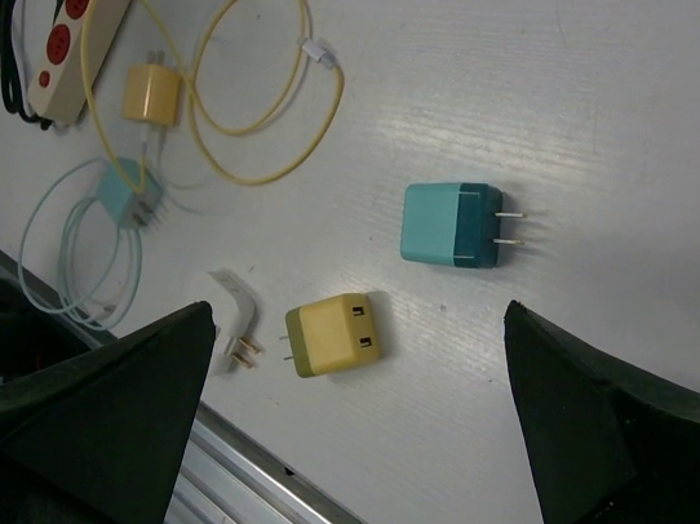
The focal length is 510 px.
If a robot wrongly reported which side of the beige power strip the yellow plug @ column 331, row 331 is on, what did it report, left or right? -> Left.
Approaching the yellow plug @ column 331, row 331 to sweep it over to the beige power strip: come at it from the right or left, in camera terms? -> Right.
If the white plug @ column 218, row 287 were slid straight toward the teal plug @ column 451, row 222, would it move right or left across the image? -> Right.
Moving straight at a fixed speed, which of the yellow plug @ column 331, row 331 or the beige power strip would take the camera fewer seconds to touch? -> The yellow plug.
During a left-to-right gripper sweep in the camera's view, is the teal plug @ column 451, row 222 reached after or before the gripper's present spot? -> After.
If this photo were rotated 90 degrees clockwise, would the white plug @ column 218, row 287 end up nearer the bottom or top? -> Top.
